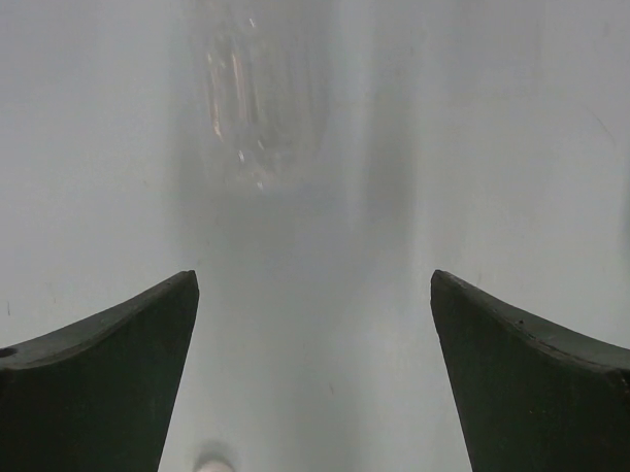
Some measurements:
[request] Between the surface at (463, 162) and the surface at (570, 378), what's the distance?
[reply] 19.4 cm
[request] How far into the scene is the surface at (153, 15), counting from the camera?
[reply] 26.8 cm
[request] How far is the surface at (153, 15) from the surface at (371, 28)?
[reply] 14.7 cm
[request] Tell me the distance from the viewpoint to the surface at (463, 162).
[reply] 24.3 cm
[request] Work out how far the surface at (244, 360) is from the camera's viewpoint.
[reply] 27.0 cm
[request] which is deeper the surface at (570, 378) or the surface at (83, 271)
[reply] the surface at (83, 271)
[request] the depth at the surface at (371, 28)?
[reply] 24.7 cm
